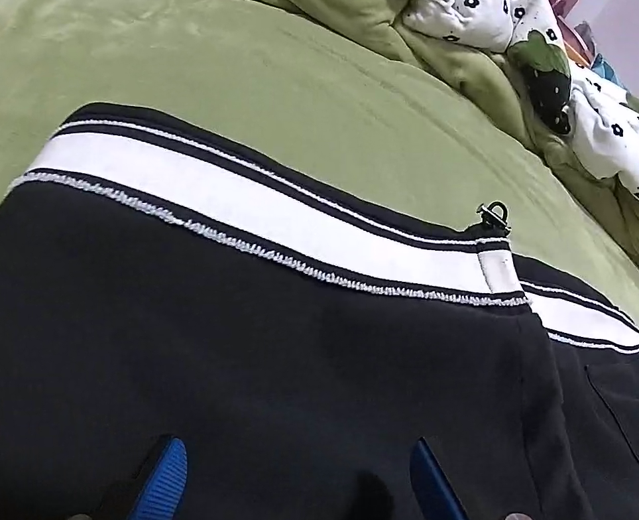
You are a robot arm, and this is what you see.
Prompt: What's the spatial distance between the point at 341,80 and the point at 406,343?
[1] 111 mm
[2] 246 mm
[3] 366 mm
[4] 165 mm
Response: 3

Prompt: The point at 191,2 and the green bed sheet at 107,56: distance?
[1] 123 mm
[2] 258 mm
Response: 2

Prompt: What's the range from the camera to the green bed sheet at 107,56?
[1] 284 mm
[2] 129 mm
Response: 1

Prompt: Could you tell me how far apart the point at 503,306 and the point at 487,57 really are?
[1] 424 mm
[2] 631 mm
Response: 2

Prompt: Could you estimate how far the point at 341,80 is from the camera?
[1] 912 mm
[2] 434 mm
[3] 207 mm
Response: 2

